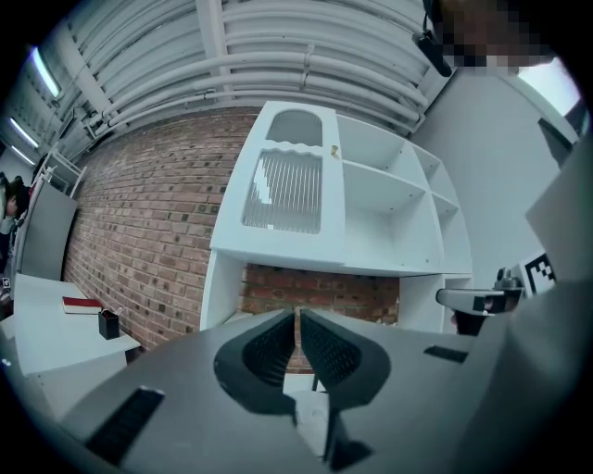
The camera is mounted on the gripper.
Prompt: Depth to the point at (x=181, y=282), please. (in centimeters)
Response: About 54.4 centimeters.

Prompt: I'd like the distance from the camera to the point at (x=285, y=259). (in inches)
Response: About 12.2 inches.

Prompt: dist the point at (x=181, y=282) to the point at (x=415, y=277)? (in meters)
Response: About 1.054 meters.

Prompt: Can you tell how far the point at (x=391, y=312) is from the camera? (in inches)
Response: About 23.7 inches.

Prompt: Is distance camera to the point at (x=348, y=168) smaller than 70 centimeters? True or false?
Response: True.

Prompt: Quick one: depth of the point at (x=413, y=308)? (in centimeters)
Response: About 44.5 centimeters.

